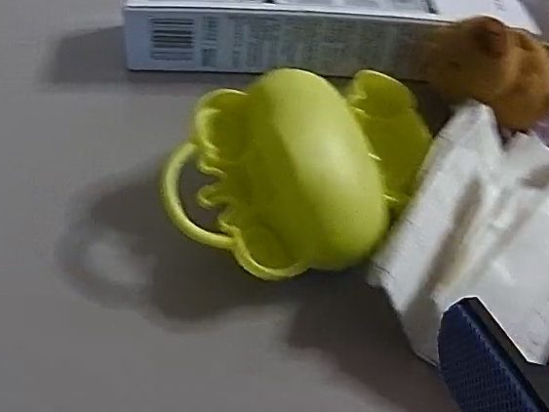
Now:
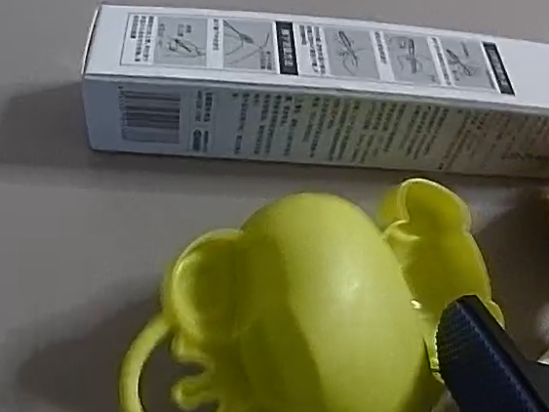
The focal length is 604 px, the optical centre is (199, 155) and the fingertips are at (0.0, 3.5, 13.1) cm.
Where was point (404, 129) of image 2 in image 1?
[356, 41]
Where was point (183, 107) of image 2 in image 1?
[195, 30]
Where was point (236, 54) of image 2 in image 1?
out of view
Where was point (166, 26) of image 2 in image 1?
out of view
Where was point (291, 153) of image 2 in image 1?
[276, 64]
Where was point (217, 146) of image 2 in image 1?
[221, 60]
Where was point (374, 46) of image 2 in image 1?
out of view
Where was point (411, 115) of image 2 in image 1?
[360, 30]
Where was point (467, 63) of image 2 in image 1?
out of view
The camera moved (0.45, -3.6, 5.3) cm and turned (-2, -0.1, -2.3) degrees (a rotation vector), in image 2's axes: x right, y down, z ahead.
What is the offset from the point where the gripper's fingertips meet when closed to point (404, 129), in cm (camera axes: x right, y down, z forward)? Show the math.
In image 1: (356, 41)
Lens distortion: small
Without the rotation = (356, 41) rotated by (2, 0.1, 2.3) degrees = (363, 25)
Shift in y = 25 − 129 = -104 px
Pixels from centre = 25 − 155 = -130 px
Depth = (focal length × move down − pixels from centre × move ahead) / shift = (604 × (-3.6) − (-130) × 5.3) / (-104) = (-2174.4 − (-689)) / (-104) = -1485.4 / (-104) = 14.3 cm
Right of the camera ≈ 5.0 cm
Down from the camera ≈ -0.6 cm
Offset = (right, down, depth) − fingertips = (5.0, -0.6, 14.3) − (0.0, 3.5, 13.1) = (5.0, -4.1, 1.2) cm
Is that point where the fingertips would close? no
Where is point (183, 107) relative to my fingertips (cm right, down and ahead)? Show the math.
In image 1: (195, 30)
Lens distortion: small
Without the rotation = (195, 30) rotated by (2, 0.1, 2.3) degrees = (202, 8)
Shift in y = 8 − 107 = -99 px
Pixels from centre = 8 − 155 = -147 px
Depth = (focal length × move down − pixels from centre × move ahead) / shift = (604 × (-3.6) − (-147) × 5.3) / (-99) = (-2174.4 − (-779.1)) / (-99) = -1395.3 / (-99) = 14.1 cm
Right of the camera = (x − centre x) × depth / focal length = (183 − 199) × 14.1 / 604 = -0.4 cm
Down from the camera = (y − centre y) × depth / focal length = (107 − 155) × 14.1 / 604 = -1.1 cm
Offset = (right, down, depth) − fingertips = (-0.4, -1.1, 14.1) − (0.0, 3.5, 13.1) = (-0.4, -4.6, 1.0) cm
Is that point where the fingertips would close? no
